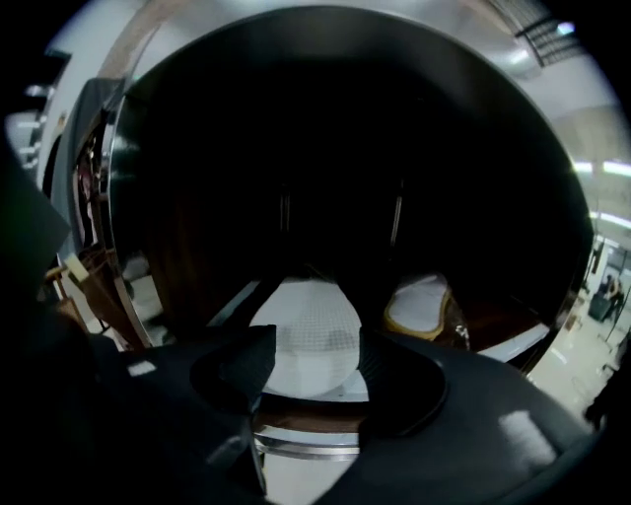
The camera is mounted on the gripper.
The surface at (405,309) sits 178 mm from the camera.
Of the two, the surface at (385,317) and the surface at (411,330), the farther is the surface at (385,317).
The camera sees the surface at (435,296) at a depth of 185 mm.
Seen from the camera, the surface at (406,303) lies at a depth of 188 mm.
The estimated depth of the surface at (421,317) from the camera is 159 mm.
